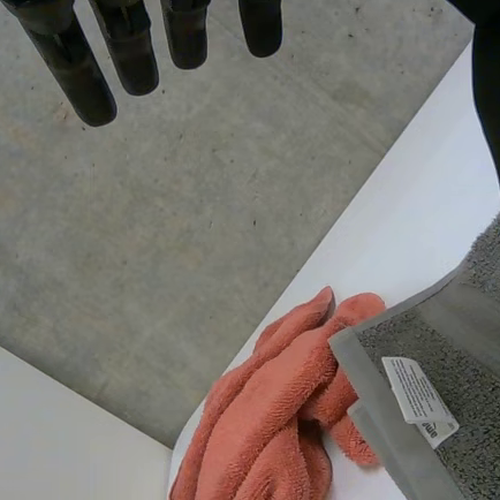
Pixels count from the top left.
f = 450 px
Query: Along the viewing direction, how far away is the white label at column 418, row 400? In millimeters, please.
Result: Approx. 243 millimeters
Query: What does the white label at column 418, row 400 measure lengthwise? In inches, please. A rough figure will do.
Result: Approx. 2 inches
